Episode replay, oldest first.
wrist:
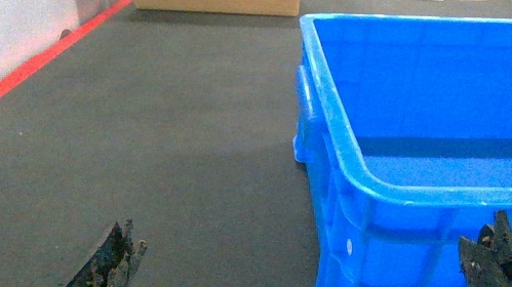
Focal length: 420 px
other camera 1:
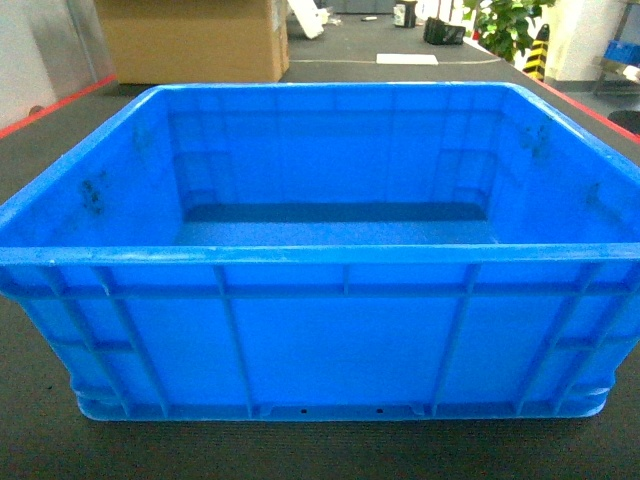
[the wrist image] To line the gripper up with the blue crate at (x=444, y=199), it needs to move 3.0 in to the right.
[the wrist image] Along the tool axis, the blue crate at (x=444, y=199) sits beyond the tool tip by 3.3 in.
